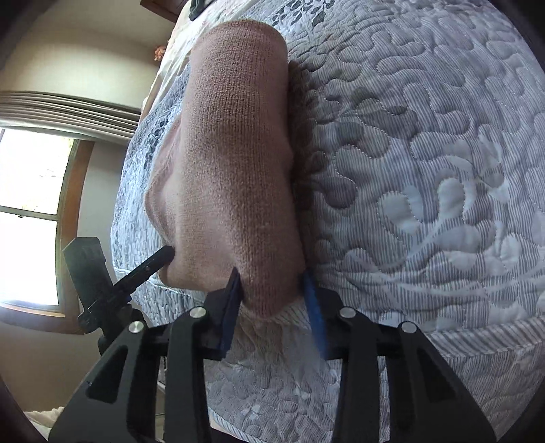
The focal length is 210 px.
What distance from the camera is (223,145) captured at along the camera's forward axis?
109 millimetres

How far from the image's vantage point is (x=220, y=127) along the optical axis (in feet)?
0.356

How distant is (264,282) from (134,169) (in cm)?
83.5

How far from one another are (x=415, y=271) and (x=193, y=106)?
0.167m

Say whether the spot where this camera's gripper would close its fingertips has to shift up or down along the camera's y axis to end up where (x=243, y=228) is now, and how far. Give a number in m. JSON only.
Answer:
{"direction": "up", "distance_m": 0.034}

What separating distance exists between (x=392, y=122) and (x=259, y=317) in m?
0.142

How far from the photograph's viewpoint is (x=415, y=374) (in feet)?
0.136

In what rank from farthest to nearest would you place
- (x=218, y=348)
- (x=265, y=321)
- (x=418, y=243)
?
(x=265, y=321) > (x=418, y=243) > (x=218, y=348)

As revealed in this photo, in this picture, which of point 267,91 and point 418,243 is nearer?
point 418,243

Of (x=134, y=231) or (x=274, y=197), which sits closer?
(x=274, y=197)

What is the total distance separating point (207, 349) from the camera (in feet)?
0.204

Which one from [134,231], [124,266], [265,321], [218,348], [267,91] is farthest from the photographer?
[124,266]

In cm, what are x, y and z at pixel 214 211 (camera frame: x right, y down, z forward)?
(-3.5, -0.8, 12.1)

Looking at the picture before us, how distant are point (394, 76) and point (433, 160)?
6.5 centimetres

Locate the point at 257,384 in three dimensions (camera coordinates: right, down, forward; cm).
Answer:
(-1.6, 17.1, 17.3)

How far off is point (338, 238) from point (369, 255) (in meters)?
0.023

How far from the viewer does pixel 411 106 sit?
0.092m

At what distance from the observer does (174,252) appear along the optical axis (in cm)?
21.6

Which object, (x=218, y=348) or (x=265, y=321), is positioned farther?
(x=265, y=321)

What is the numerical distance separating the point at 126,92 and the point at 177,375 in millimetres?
2044

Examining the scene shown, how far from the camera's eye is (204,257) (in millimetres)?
156

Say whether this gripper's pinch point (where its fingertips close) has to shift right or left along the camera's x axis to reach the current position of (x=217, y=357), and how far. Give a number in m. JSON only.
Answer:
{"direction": "left", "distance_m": 0.021}

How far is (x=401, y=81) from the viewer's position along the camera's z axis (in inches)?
3.69

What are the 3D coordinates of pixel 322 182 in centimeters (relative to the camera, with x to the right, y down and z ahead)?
(3.3, -2.8, 13.5)

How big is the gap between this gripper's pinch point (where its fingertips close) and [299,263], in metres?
0.021

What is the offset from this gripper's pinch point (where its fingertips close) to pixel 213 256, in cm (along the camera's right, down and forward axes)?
(-4.5, -1.3, 1.8)

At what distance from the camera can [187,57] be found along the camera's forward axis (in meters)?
0.535
